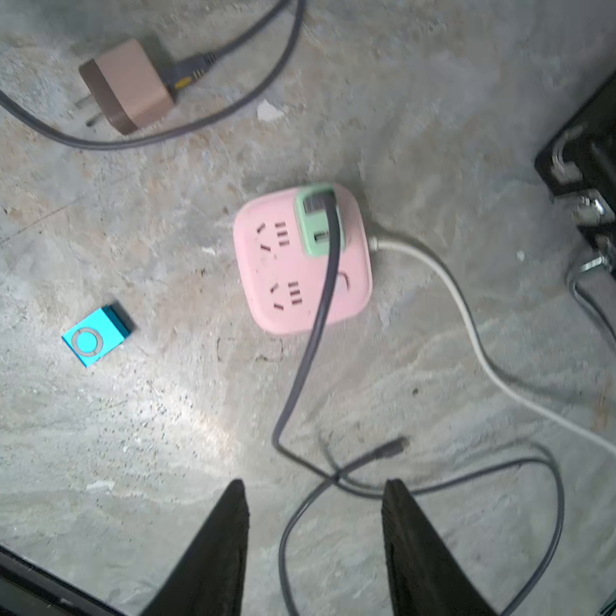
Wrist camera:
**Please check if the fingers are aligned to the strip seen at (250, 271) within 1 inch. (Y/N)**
N

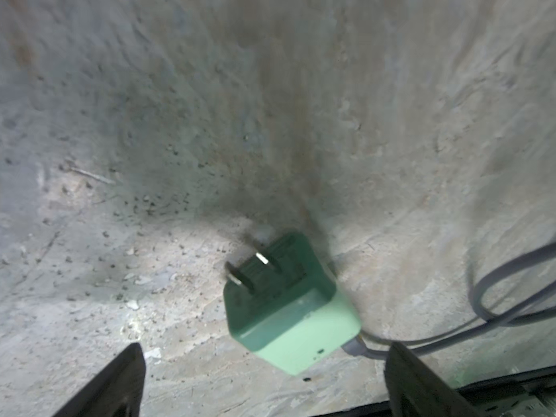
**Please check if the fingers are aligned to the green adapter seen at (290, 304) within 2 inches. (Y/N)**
Y

